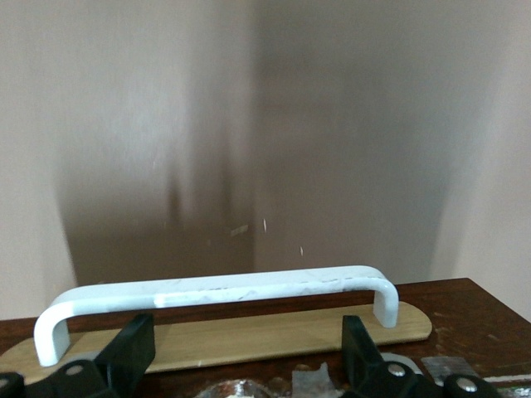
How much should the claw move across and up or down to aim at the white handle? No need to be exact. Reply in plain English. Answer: Just 7 centimeters left and 2 centimeters up.
